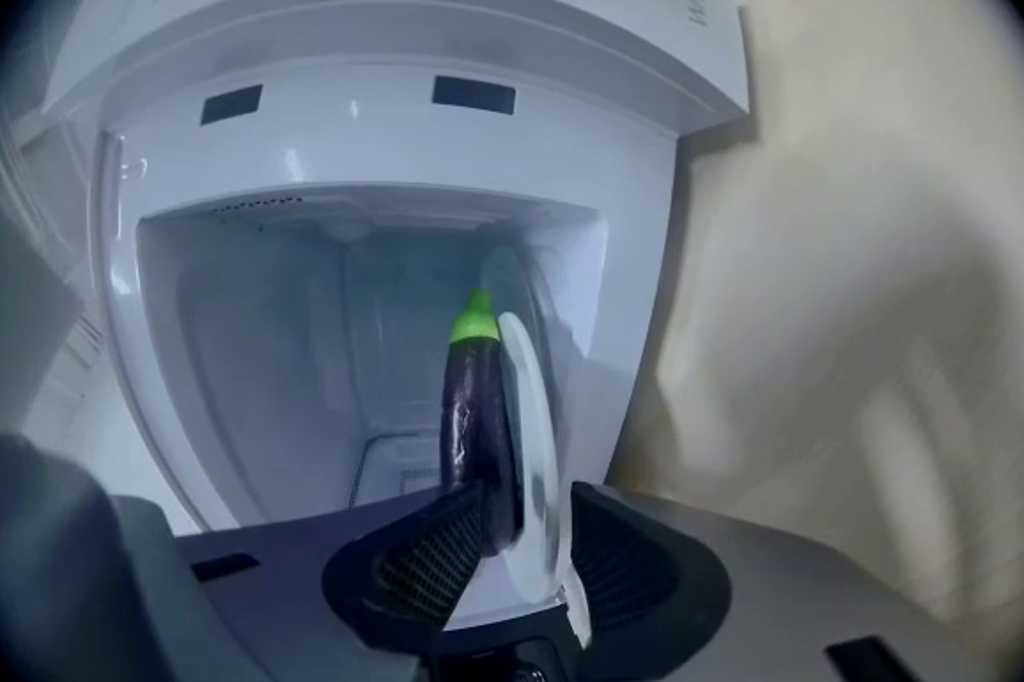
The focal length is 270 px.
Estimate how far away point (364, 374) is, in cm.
33.5
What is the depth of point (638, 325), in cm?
11.0
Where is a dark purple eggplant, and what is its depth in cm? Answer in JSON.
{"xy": [473, 411], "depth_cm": 12.3}
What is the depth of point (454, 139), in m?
0.07
